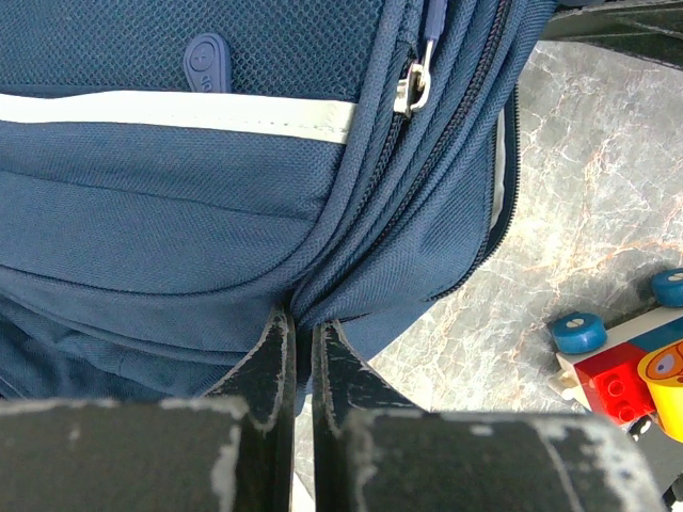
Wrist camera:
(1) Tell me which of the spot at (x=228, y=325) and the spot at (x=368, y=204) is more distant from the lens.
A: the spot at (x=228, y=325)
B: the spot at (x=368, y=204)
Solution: A
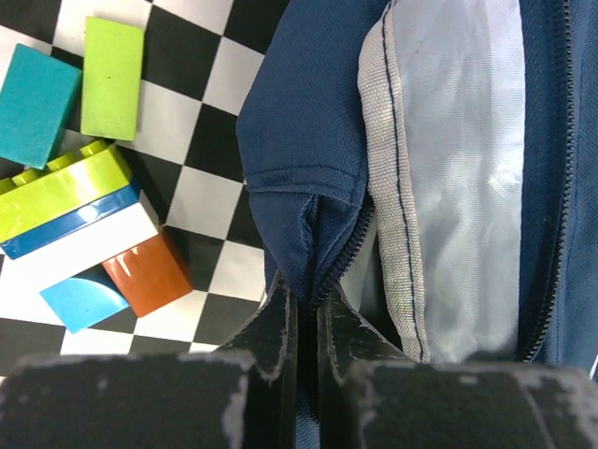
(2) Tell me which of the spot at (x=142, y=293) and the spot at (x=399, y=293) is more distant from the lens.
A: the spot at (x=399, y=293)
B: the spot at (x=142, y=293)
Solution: B
